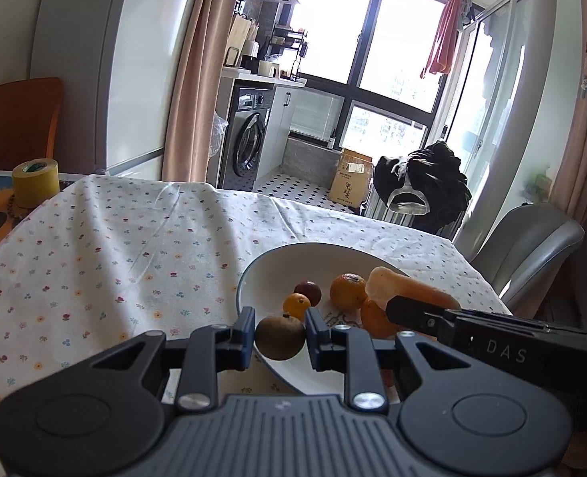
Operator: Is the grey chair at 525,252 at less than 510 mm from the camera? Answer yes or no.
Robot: No
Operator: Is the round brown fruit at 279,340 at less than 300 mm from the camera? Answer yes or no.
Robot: Yes
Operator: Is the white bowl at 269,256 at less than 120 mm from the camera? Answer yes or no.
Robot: No
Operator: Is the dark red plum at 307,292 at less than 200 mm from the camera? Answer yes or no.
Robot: No
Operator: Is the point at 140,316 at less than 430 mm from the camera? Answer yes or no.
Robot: Yes
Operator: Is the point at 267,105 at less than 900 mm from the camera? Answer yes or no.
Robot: No
